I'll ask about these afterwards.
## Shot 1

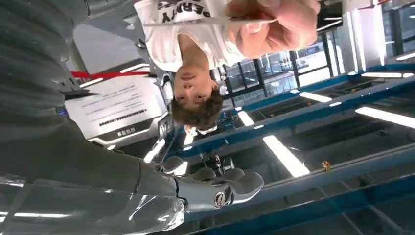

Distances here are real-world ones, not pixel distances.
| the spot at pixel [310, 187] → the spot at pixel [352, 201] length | 0.40 m |
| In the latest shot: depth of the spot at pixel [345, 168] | 2.28 m |
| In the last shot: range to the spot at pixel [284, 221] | 2.10 m |
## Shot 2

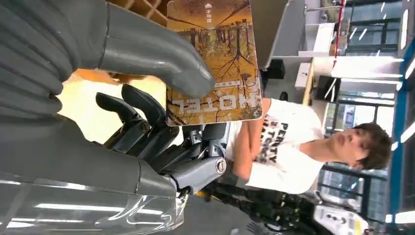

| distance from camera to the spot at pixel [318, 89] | 2.91 m |
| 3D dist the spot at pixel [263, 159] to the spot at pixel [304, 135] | 0.24 m |
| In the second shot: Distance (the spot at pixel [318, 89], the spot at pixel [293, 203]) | 1.72 m |
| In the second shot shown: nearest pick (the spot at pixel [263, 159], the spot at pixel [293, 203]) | the spot at pixel [263, 159] |
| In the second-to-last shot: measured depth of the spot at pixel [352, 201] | 2.08 m |
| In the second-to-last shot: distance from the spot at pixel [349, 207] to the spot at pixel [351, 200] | 0.08 m |
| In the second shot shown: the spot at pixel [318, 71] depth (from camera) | 3.07 m |
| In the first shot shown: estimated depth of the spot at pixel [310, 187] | 2.36 m |
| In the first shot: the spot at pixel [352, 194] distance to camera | 2.07 m |
